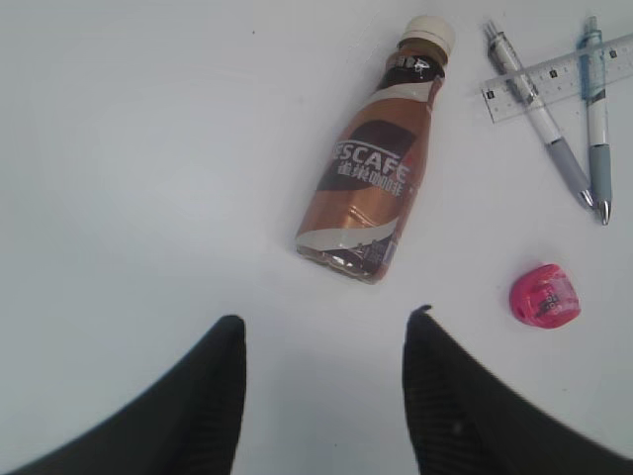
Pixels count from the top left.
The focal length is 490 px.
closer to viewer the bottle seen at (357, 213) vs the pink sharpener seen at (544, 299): bottle
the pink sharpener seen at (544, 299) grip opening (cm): 4
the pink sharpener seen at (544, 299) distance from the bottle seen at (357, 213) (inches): 6
